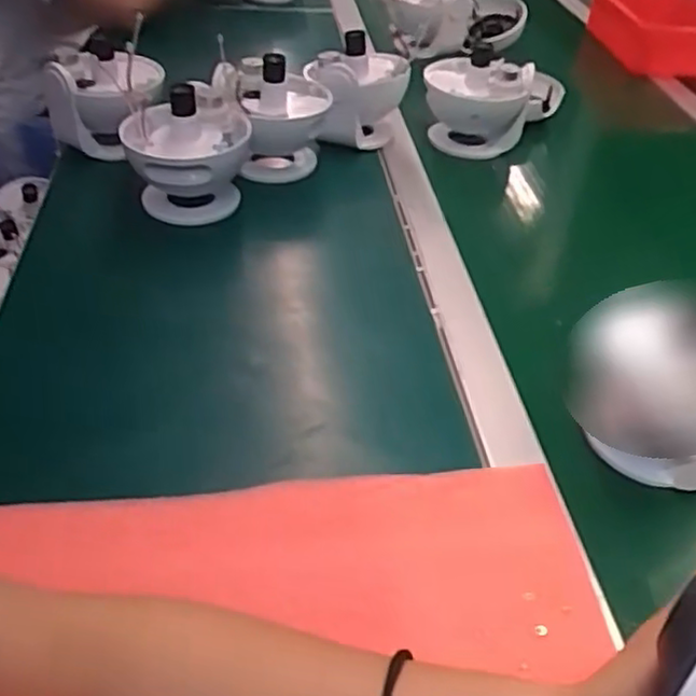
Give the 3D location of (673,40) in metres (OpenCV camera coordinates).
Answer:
(0.499, -0.471, 1.137)

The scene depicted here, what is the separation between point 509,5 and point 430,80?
37.6 centimetres

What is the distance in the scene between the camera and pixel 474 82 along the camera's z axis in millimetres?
848

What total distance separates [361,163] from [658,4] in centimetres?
76.9

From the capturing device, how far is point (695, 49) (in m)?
1.124

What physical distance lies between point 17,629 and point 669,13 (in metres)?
1.333

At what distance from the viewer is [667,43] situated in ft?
3.753

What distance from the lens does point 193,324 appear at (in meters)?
0.583

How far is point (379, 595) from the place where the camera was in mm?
407

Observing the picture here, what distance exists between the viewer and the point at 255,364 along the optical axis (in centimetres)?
54.9

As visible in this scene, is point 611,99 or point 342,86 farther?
point 611,99

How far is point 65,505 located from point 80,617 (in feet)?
0.425

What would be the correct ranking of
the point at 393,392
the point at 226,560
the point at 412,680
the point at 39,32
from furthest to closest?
the point at 39,32, the point at 393,392, the point at 226,560, the point at 412,680

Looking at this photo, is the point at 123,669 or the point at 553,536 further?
the point at 553,536

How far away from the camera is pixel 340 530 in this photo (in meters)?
0.431

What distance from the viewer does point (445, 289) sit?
650mm

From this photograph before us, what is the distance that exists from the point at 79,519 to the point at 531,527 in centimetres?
26.1

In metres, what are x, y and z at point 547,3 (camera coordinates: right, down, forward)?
(0.391, -0.674, 1.451)

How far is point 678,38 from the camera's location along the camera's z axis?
1125 millimetres

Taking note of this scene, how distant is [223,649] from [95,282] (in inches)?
15.62

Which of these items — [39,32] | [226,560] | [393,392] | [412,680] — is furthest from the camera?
[39,32]

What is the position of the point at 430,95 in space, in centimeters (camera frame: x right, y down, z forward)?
(9.6, -29.5, 86.7)
